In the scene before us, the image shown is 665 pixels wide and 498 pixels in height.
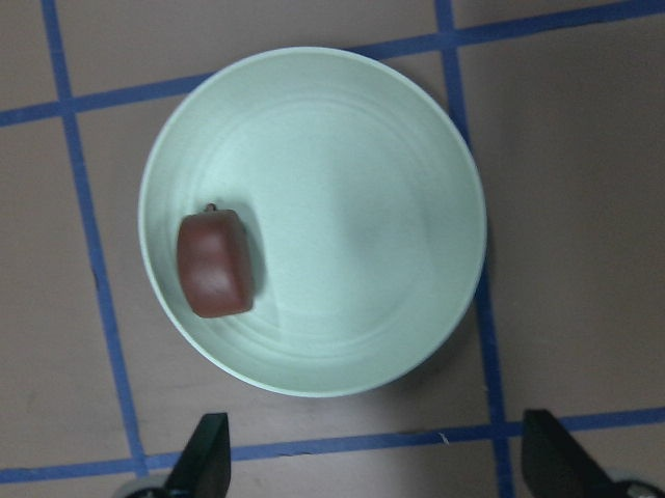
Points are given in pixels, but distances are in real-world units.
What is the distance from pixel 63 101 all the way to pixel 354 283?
21.7cm

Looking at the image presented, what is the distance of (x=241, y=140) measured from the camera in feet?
0.957

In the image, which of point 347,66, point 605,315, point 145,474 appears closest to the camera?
point 347,66

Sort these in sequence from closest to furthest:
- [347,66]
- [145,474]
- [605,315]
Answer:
[347,66] < [605,315] < [145,474]

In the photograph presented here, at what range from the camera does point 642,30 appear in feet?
0.882

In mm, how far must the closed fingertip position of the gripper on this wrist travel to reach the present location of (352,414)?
156

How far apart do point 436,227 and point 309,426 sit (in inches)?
6.01

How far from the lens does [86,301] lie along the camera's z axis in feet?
1.039

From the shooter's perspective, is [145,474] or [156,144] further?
[145,474]

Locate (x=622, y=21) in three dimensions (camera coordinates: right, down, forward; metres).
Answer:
(0.161, -0.128, 0.269)

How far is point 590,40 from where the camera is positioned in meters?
0.272

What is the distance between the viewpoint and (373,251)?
0.293m

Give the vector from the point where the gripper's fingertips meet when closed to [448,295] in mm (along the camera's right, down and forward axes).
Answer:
(52, -31, 116)

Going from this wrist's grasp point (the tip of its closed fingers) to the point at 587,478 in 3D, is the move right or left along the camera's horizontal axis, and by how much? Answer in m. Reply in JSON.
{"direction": "right", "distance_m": 0.046}

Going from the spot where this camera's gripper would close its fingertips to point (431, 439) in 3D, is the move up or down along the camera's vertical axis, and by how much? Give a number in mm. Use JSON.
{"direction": "down", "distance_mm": 63}

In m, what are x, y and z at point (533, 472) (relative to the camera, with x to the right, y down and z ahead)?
(0.057, 0.065, 0.138)

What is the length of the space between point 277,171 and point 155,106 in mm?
88

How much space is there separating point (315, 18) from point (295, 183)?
98mm

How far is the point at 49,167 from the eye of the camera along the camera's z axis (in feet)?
1.014

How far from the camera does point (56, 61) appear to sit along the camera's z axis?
30.1cm

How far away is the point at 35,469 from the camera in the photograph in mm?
333

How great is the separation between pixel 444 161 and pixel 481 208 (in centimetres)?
3.3

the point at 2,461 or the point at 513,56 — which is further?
the point at 2,461

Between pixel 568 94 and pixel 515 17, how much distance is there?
0.177 feet

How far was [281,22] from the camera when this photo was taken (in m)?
0.287

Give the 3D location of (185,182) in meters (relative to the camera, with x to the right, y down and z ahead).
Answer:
(-0.092, -0.040, 0.293)
